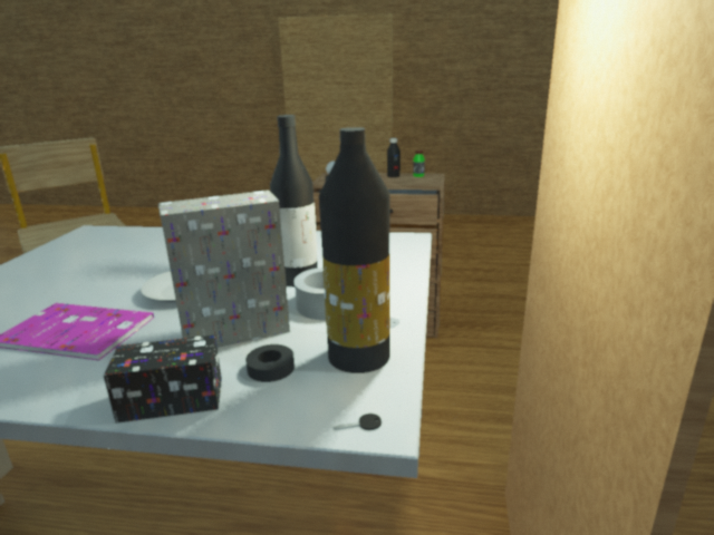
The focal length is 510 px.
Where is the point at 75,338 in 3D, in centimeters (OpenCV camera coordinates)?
(-42.3, 10.6, 76.4)

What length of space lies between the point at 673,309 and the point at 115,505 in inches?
61.35

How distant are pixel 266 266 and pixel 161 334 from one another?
21.0cm

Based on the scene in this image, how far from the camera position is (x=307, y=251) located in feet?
3.012

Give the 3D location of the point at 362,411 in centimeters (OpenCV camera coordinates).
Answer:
(0.6, 17.1, 60.3)

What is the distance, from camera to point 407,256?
106.3cm

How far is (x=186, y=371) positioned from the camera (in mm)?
586

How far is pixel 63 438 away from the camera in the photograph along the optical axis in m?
0.602

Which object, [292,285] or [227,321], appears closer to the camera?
[227,321]

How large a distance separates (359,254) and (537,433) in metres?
0.689

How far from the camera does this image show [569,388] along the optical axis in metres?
0.827

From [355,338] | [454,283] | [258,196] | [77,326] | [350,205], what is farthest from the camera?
[454,283]

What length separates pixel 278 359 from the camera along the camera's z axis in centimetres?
70.4

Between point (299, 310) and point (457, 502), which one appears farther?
point (457, 502)

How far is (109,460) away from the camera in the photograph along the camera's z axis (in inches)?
64.78

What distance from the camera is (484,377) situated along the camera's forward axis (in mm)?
2013

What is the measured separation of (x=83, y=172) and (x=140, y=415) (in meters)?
2.356
